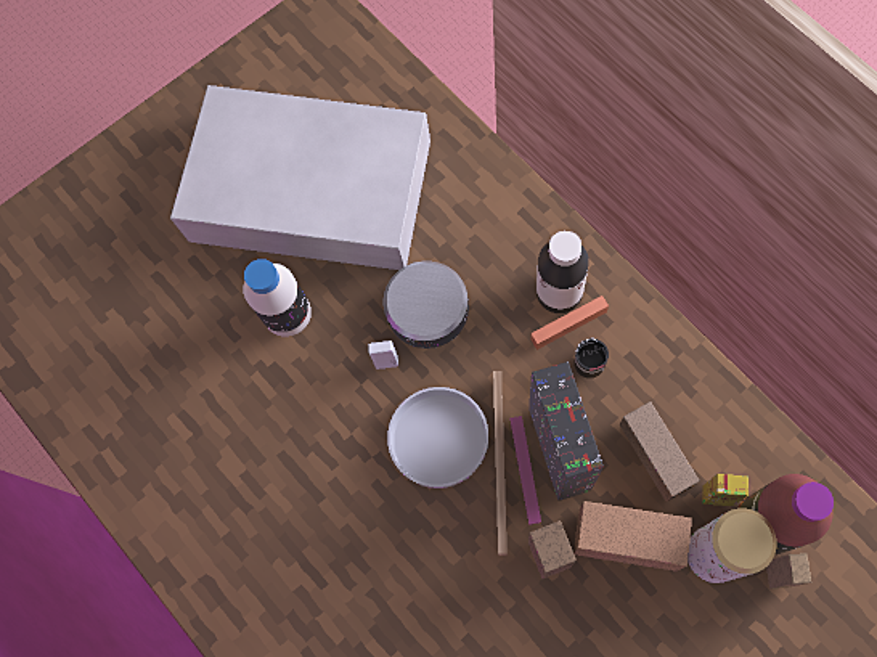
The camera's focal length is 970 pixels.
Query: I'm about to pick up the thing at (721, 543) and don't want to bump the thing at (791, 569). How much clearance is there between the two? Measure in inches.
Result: roughly 1 inch
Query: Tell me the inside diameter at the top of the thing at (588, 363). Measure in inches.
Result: roughly 1 inch
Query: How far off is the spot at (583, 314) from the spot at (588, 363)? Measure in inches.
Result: roughly 2 inches
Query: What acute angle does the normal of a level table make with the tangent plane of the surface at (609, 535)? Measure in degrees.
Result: roughly 90 deg
